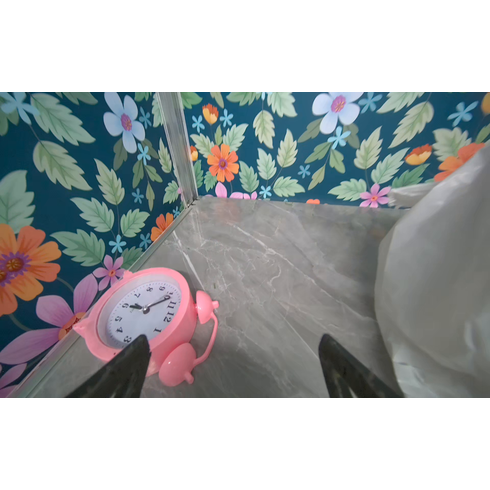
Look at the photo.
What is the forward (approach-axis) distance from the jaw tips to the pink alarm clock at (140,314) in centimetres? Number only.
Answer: 7.8
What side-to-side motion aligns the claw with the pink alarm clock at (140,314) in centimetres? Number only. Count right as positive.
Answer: -10.9
